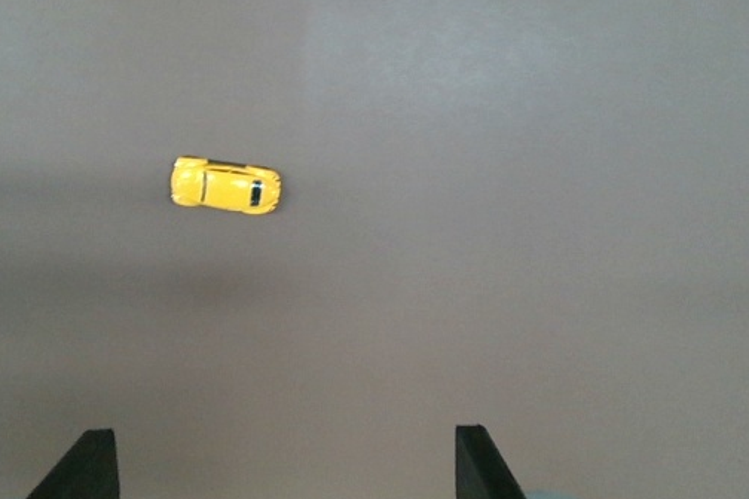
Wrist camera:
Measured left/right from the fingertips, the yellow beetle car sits 4.0 inches left.
